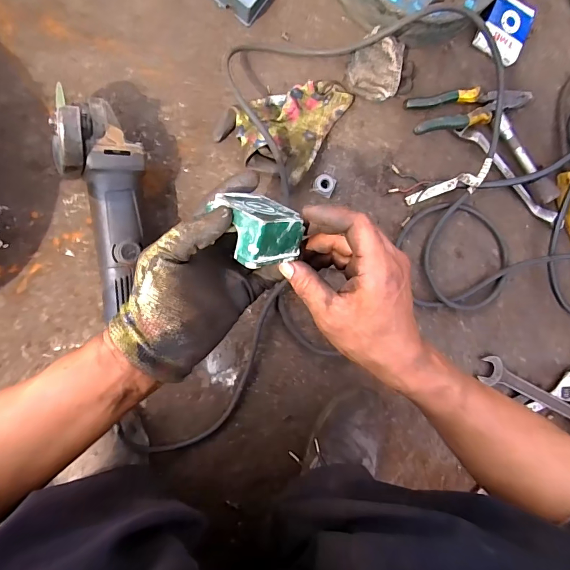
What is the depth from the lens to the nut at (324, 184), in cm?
52.9
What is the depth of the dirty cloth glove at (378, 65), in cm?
50.6
